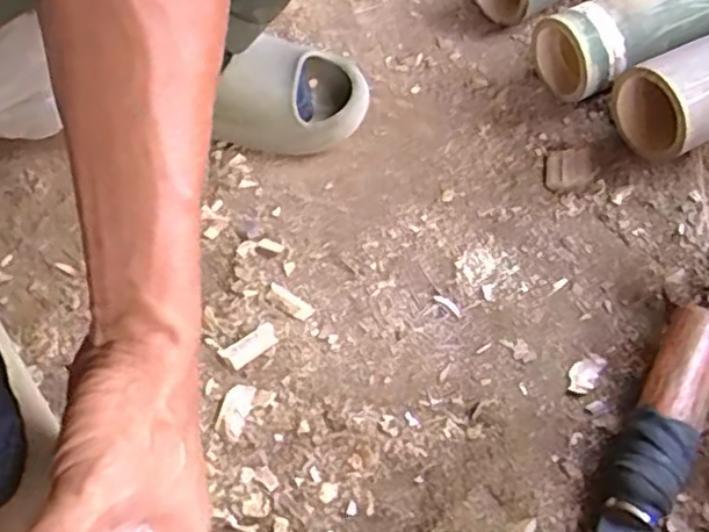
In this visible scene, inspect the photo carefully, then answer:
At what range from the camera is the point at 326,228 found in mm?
521

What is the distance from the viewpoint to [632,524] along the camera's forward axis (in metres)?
0.38

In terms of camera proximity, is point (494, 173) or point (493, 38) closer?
point (494, 173)

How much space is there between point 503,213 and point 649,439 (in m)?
0.20

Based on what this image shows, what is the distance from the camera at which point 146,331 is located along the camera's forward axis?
11.50 inches

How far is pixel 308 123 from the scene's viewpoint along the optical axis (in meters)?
0.55

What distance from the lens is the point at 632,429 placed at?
39.8cm

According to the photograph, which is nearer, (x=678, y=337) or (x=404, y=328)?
(x=678, y=337)

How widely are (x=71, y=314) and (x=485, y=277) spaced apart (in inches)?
10.62

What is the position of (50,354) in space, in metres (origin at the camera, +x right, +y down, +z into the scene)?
(-0.183, 0.052, 0.468)

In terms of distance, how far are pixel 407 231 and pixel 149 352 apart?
261mm

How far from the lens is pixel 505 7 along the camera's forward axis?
25.13 inches

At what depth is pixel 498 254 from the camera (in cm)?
50.5

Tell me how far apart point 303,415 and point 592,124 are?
1.109 feet

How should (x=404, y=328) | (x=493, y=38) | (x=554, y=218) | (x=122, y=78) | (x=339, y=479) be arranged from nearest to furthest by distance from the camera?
1. (x=122, y=78)
2. (x=339, y=479)
3. (x=404, y=328)
4. (x=554, y=218)
5. (x=493, y=38)

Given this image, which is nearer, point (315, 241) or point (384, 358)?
point (384, 358)

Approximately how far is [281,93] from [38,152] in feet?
0.62

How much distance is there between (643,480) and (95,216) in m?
0.30

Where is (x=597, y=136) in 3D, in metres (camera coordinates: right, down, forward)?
(0.202, -0.108, 0.573)

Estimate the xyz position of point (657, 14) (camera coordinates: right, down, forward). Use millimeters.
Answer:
(248, -206, 549)

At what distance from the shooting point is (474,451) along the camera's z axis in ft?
1.39

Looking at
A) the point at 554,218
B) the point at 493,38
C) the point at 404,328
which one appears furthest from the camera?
the point at 493,38

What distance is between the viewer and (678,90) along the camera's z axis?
48.1cm
